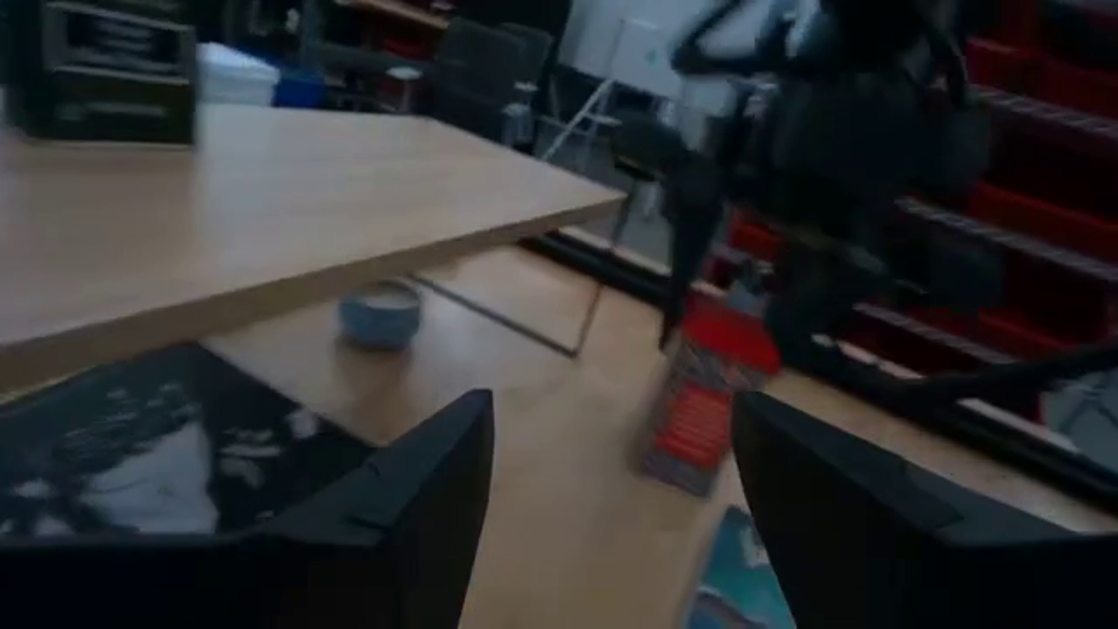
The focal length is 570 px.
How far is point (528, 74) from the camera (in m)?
3.281
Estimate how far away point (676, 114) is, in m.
4.737
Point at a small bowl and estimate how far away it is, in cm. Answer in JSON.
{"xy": [381, 306], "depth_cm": 41.1}
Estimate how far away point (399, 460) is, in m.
0.075
